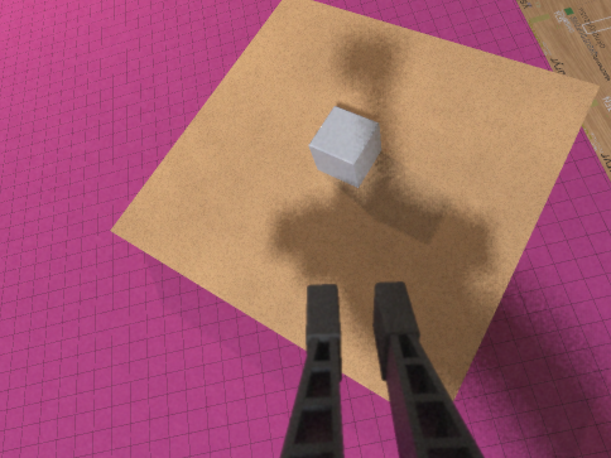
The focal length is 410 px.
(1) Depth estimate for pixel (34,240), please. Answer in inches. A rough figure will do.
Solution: 14 in.
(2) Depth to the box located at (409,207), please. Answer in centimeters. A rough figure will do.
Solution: 25 cm.
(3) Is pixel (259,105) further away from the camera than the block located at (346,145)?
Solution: Yes.
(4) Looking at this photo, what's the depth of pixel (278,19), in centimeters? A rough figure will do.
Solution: 33 cm.
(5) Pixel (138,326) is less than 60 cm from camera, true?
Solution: Yes.
